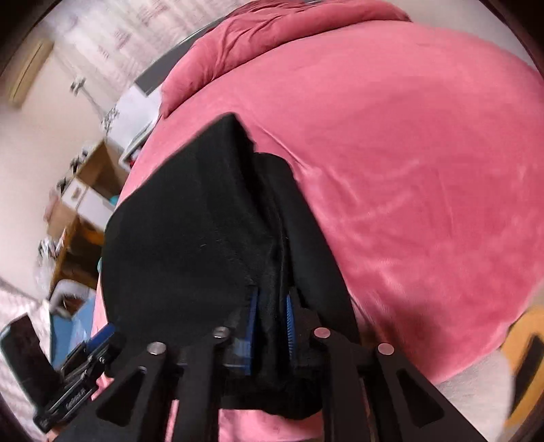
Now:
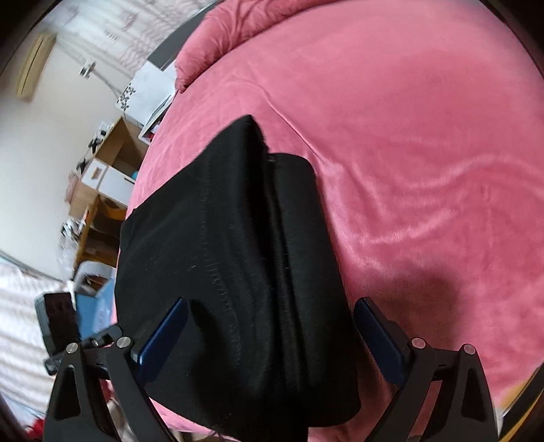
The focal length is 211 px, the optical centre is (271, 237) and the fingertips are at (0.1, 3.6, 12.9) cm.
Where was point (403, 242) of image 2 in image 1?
[376, 217]
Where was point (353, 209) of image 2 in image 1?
[332, 199]
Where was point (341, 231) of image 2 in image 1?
[324, 216]
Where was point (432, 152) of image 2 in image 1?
[393, 152]
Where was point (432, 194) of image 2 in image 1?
[395, 181]
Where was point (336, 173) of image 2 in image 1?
[316, 175]
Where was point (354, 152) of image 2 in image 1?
[330, 157]
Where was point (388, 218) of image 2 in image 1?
[361, 201]
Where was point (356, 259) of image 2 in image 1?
[338, 235]
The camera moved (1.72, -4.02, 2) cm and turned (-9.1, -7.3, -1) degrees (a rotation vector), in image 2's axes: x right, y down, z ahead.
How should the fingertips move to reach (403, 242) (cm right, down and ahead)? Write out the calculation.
In image 1: (376, 217)
Lens distortion: significant, but it mostly cancels in the depth
Corrected for the turn = (376, 217) rotated by (9.1, 7.3, 1) degrees = (417, 182)
Disparity in y = 182 - 242 = -60 px
Pixels from centre = 182 - 237 = -55 px
Depth = (focal length * move down - pixels from centre * move ahead) / disparity = (211 * (-4.02) - (-55) * 2) / (-60) = (-848.22 - (-110)) / (-60) = -738.22 / (-60) = 12.3 cm
Right of the camera ~ 9.0 cm
Down from the camera ~ 0.4 cm
Offset = (right, down, depth) - fingertips = (9.0, 0.4, 12.3) - (0.1, 3.6, 12.9) = (8.9, -3.2, -0.6) cm
Is that point where the fingertips would close? no
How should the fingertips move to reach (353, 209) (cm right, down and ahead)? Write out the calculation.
In image 1: (332, 199)
Lens distortion: small
Corrected for the turn = (332, 199) rotated by (9.1, 7.3, 1) degrees = (367, 162)
Disparity in y = 162 - 209 = -47 px
Pixels from centre = 162 - 237 = -75 px
Depth = (focal length * move down - pixels from centre * move ahead) / disparity = (211 * (-4.02) - (-75) * 2) / (-47) = (-848.22 - (-150)) / (-47) = -698.22 / (-47) = 14.9 cm
Right of the camera ~ 6.2 cm
Down from the camera ~ -2.1 cm
Offset = (right, down, depth) - fingertips = (6.2, -2.1, 14.9) - (0.1, 3.6, 12.9) = (6.1, -5.7, 2.0) cm
Is that point where the fingertips would close? no
